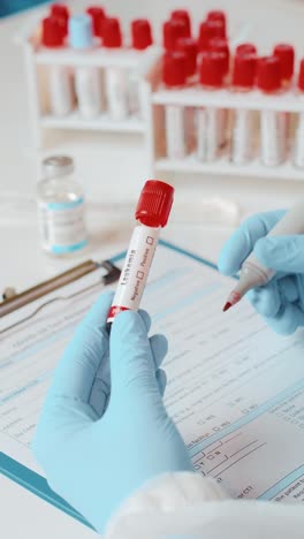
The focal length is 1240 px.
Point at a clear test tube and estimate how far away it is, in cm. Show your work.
Location: (243, 114)
Opposite edges: (241, 164), (244, 54)
Span in pixels = √((244 - 241)² + (164 - 54)²) = 110 px
Actual span ≈ 7.1 cm
Depth = focal length × actual span / span in pixels = 1240 × 7.1 / 110 = 80.0 cm
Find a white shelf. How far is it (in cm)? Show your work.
Location: (92, 123)
Opposite edges: (40, 121), (143, 126)
Span in pixels = √((143 - 40)² + (126 - 121)²) = 103 px
Actual span ≈ 7.3 cm
Depth = focal length × actual span / span in pixels = 1240 × 7.3 / 103 = 87.9 cm
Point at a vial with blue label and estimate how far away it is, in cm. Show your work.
Location: (61, 209)
Opposite edges: (55, 156), (65, 256)
Span in pixels = √((65 - 55)² + (256 - 156)²) = 100 px
Actual span ≈ 6.3 cm
Depth = focal length × actual span / span in pixels = 1240 × 6.3 / 100 = 78.1 cm
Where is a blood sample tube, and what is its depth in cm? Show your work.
Location: (142, 245)
Opposite edges: (108, 327), (161, 182)
Span in pixels = √((161 - 108)² + (327 - 182)²) = 154 px
Actual span ≈ 7.6 cm
Depth = focal length × actual span / span in pixels = 1240 × 7.6 / 154 = 61.2 cm
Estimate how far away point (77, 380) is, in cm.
59.4
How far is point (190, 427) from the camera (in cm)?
63.1
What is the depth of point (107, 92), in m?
0.899
